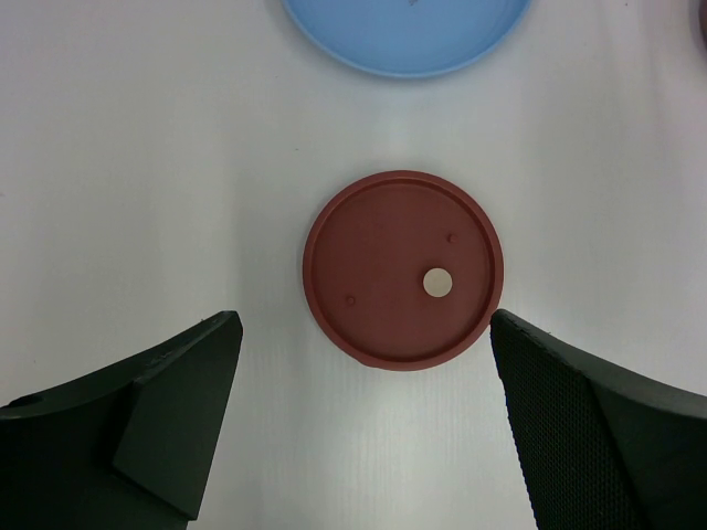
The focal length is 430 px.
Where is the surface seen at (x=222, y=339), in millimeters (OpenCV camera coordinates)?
(-42, 23, 133)

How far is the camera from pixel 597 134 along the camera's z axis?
33.1cm

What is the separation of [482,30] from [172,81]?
24.1 centimetres

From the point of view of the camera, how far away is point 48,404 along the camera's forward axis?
0.234ft

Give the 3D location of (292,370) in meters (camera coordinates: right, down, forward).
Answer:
(-0.049, 0.077, 0.315)

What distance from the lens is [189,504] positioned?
4.29 inches

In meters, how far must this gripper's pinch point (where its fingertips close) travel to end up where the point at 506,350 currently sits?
0.05

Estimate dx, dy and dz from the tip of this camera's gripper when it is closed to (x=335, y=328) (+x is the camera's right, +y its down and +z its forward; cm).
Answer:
(-1.8, 2.6, 16.4)

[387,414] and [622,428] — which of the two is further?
[387,414]

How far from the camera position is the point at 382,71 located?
32.4cm

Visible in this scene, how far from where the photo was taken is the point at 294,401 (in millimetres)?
314

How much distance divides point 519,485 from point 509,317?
0.24 meters

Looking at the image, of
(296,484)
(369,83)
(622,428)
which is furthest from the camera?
(369,83)

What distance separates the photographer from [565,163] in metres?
0.33

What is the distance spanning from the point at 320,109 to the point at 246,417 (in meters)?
0.24

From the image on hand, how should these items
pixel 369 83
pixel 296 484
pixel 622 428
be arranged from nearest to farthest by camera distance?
pixel 622 428, pixel 296 484, pixel 369 83

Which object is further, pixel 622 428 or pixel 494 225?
pixel 494 225

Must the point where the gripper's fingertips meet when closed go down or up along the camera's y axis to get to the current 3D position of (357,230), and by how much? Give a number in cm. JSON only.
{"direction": "up", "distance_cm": 4.5}

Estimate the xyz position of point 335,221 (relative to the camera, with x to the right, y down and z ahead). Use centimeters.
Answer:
(-1.8, -3.3, 31.9)

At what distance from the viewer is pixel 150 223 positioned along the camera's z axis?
32.1 centimetres

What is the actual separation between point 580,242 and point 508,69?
0.476 ft

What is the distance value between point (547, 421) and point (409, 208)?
0.23 meters

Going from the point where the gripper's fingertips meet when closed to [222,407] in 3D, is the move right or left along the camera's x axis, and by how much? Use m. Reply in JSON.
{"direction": "left", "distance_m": 0.044}

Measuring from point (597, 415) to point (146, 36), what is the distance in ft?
1.27

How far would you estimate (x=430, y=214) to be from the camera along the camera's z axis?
0.32 metres

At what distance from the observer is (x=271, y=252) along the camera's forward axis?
0.32 meters
